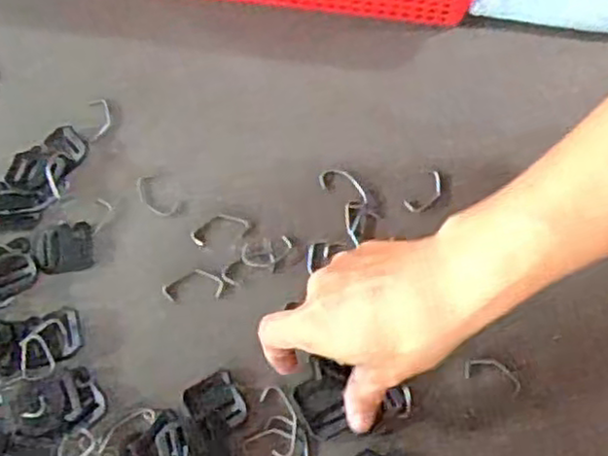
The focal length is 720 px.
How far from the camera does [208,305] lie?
437mm

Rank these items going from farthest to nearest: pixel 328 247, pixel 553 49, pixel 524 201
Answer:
pixel 553 49, pixel 328 247, pixel 524 201

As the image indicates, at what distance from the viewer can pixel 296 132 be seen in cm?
48.0

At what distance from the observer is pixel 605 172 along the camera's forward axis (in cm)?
28.2

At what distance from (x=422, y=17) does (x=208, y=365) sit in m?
0.275

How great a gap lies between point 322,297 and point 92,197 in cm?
19.2

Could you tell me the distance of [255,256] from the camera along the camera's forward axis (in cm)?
44.3

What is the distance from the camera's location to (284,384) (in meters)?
0.415

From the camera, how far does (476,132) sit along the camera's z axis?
0.476 metres

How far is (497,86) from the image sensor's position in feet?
1.618

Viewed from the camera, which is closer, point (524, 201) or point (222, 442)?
point (524, 201)

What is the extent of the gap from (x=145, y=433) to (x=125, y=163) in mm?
175

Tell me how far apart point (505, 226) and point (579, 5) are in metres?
0.255

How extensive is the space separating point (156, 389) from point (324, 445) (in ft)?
0.336

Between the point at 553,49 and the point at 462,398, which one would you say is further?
the point at 553,49

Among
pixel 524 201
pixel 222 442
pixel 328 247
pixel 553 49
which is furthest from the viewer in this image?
pixel 553 49

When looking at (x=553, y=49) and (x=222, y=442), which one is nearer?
(x=222, y=442)

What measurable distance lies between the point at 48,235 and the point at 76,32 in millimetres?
161

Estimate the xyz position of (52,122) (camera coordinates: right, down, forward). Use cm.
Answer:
(-17.1, -7.1, 48.6)

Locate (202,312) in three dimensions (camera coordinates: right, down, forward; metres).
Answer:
(-0.062, 0.052, 0.435)

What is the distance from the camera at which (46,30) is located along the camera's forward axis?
516 mm

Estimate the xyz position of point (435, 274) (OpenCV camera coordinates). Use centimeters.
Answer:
(5.8, 2.1, 31.8)

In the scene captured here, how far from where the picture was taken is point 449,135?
47.7 centimetres
